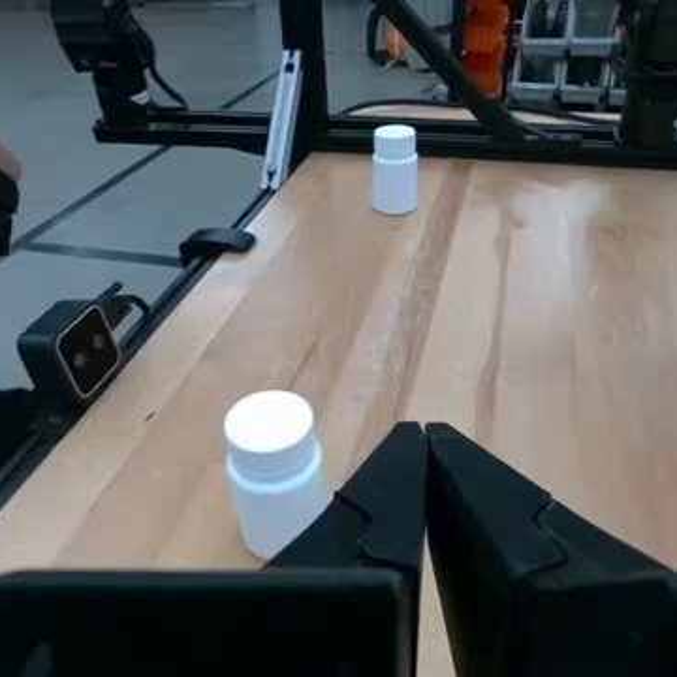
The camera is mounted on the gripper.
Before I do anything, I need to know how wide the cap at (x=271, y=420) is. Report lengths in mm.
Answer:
approximately 34 mm
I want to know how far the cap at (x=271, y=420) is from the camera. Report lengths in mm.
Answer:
approximately 241 mm
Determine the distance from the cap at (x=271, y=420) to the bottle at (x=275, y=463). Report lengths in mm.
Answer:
approximately 17 mm
